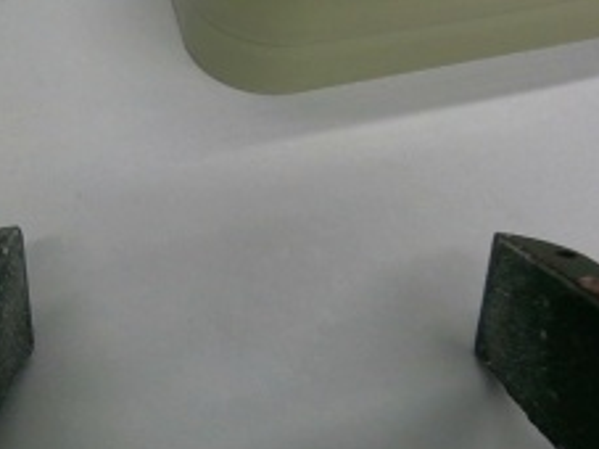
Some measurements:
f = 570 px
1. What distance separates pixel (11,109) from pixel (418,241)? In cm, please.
Approx. 9 centimetres.
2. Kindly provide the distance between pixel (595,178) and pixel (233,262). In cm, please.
Approx. 8 centimetres.
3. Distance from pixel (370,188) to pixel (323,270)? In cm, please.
Approx. 2 centimetres.
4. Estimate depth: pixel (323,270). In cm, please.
Approx. 11 centimetres.
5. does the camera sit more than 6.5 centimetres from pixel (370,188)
Yep.
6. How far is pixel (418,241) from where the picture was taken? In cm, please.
Approx. 12 centimetres.
